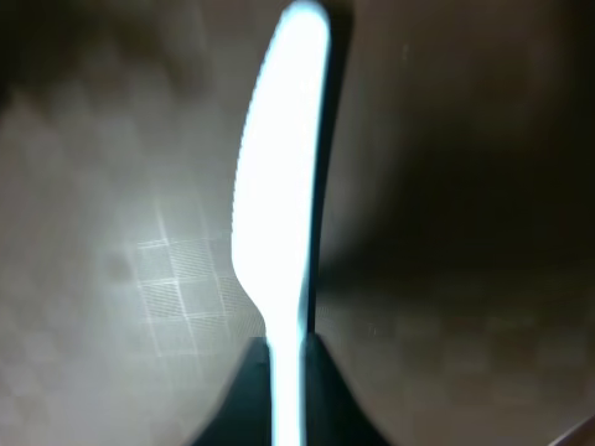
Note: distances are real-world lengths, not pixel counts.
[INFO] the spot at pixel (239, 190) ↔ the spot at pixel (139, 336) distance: 6cm
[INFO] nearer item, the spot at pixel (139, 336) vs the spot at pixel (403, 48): the spot at pixel (403, 48)
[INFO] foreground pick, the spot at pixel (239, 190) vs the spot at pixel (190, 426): the spot at pixel (239, 190)
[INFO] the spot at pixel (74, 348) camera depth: 13cm
